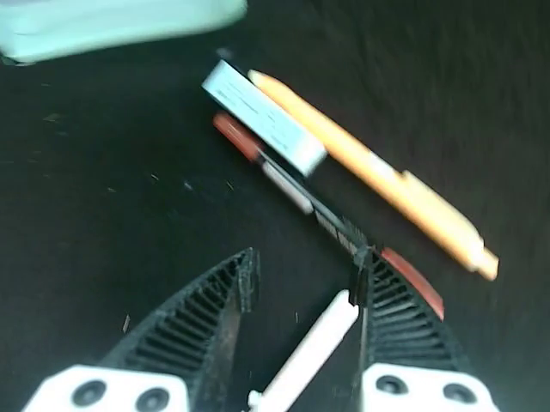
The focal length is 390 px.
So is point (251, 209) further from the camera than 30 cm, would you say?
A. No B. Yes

A. No

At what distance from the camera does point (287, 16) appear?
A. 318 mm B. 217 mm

B. 217 mm

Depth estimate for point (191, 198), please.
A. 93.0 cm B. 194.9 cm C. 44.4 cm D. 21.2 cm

D. 21.2 cm

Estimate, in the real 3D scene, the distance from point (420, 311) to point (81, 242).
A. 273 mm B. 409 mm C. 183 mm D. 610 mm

C. 183 mm

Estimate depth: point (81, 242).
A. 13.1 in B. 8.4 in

B. 8.4 in

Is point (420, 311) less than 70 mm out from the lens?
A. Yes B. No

B. No

